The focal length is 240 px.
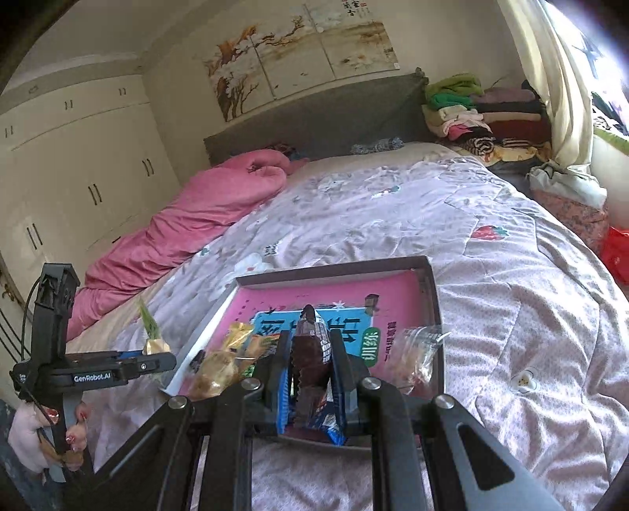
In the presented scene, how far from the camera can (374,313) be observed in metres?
0.270

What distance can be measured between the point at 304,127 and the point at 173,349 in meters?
2.036

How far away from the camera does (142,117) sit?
1.914m

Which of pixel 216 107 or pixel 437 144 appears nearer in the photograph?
pixel 437 144

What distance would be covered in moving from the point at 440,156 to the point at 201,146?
8.053ft

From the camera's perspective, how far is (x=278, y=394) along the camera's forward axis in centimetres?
7.7

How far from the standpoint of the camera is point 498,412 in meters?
0.131

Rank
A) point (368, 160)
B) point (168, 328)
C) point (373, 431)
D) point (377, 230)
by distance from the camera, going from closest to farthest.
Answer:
point (373, 431), point (168, 328), point (377, 230), point (368, 160)

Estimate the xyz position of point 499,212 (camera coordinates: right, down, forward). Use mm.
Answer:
(383, -126, 369)

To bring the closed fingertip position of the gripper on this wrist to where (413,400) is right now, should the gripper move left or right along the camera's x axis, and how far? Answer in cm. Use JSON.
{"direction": "right", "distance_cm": 3.5}

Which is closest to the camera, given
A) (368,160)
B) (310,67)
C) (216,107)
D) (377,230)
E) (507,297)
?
(507,297)

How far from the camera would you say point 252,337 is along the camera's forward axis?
27.0 cm

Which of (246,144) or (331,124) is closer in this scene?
(331,124)

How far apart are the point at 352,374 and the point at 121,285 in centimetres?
83.6

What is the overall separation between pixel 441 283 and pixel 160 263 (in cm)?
76.6

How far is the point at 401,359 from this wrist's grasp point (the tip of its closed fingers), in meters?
0.086

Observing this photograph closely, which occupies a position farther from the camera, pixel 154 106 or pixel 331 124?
pixel 154 106

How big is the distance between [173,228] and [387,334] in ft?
2.448

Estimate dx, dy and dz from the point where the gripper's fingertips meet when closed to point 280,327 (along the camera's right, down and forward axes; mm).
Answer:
(-42, 31, 175)

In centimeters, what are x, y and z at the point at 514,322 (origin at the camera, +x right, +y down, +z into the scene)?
(21.1, 4.9, 18.3)

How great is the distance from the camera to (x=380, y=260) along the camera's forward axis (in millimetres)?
304

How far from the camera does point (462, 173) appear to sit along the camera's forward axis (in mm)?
636

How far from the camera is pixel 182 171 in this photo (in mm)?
2452

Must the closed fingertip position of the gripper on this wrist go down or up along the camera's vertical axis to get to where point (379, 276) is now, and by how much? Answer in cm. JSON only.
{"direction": "up", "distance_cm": 3.4}

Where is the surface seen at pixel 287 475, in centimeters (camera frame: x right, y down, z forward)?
(-2.0, 17.0, 15.1)

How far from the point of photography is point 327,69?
5.191 ft

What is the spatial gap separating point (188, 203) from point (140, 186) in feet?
6.851
